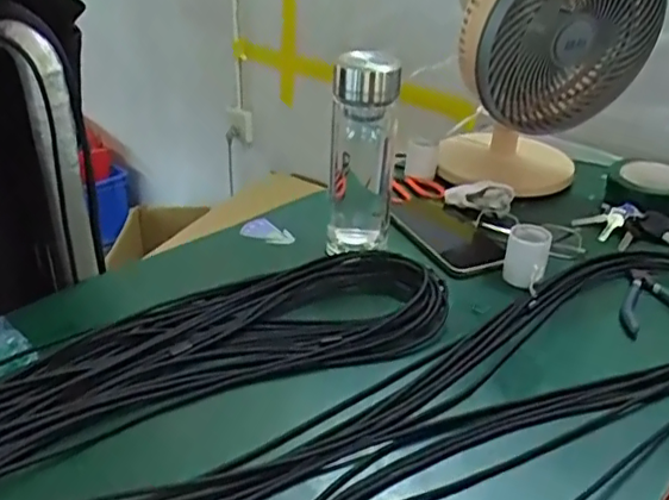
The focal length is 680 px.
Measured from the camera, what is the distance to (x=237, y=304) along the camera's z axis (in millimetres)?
624

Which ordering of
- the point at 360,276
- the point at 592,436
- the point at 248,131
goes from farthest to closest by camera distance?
the point at 248,131, the point at 360,276, the point at 592,436

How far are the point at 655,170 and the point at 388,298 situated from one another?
0.405 meters

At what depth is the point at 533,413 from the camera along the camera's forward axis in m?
0.515

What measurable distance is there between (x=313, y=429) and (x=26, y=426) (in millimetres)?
200

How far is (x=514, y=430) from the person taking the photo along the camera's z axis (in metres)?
0.503

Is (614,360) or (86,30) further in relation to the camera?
(86,30)

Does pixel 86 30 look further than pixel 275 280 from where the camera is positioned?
Yes

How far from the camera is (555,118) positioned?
2.614 feet

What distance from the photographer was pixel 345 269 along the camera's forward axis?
65.1cm

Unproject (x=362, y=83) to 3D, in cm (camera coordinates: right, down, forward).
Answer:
(2.6, -15.5, 63.4)

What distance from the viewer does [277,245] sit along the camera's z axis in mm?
738

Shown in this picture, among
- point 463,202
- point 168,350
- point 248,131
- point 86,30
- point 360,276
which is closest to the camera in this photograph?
point 168,350

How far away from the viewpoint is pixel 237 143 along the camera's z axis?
1.857 m

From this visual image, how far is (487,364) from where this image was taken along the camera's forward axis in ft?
1.887

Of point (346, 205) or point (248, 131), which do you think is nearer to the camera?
point (346, 205)

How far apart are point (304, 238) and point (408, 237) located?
11.4cm

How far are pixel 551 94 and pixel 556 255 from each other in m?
0.211

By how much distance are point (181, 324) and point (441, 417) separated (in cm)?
23.7

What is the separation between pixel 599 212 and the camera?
0.787 m

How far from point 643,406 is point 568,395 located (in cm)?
5.6

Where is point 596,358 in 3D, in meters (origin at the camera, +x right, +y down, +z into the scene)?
(0.234, 0.097, 0.604)

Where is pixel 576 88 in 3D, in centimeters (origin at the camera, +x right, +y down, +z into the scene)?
(30.5, -20.3, 85.6)
